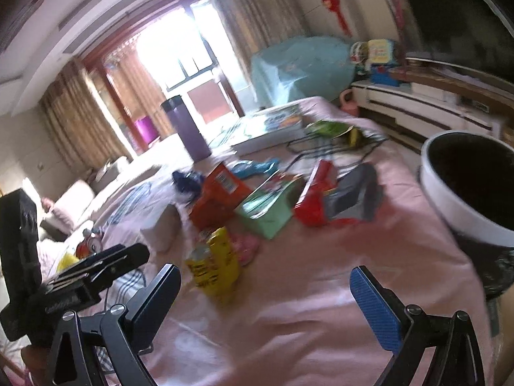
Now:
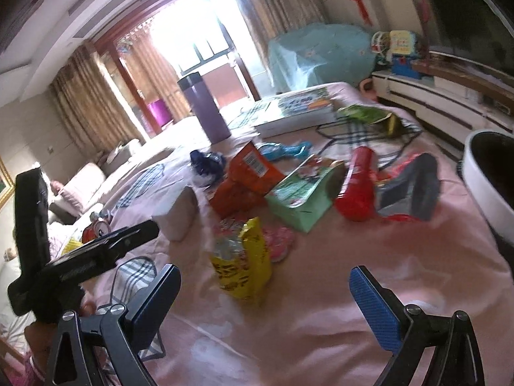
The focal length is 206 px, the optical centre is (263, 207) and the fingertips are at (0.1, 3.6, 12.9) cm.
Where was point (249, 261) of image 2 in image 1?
[217, 262]
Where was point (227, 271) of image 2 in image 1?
[199, 271]
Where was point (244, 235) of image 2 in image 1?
[212, 241]
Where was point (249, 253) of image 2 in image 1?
[216, 256]
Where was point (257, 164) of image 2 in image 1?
[227, 182]
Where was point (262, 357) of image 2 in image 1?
[234, 345]
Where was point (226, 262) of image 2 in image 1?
[198, 263]
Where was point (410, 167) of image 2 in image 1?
[358, 176]
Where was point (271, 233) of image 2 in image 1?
[241, 241]
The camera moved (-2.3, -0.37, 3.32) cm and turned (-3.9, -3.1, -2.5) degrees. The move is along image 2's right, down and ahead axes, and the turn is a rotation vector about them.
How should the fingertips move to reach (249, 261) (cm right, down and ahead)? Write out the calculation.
In image 1: (217, 262)
Lens distortion: too large to triangulate
Estimated depth: about 14.0 cm
Right of the camera = (x - centre x) * depth / focal length = (249 - 263) * 14.0 / 206 = -1.0 cm
Down from the camera = (y - centre y) * depth / focal length = (261 - 207) * 14.0 / 206 = 3.7 cm
From the fingertips = (right, down, depth) - fingertips = (-1.0, 3.7, 14.0) - (0.1, 3.6, 12.9) = (-1.1, 0.1, 1.1) cm
If I closed now, would that point be between the fingertips? maybe
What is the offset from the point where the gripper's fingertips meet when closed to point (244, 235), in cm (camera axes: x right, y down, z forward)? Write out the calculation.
In image 1: (212, 241)
Lens distortion: too large to triangulate
Estimated depth: about 14.1 cm
Right of the camera = (x - centre x) * depth / focal length = (244 - 263) * 14.1 / 206 = -1.3 cm
Down from the camera = (y - centre y) * depth / focal length = (235 - 207) * 14.1 / 206 = 1.9 cm
From the fingertips = (right, down, depth) - fingertips = (-1.3, 1.9, 14.1) - (0.1, 3.6, 12.9) = (-1.4, -1.7, 1.2) cm
If I closed now, would that point be between the fingertips? no
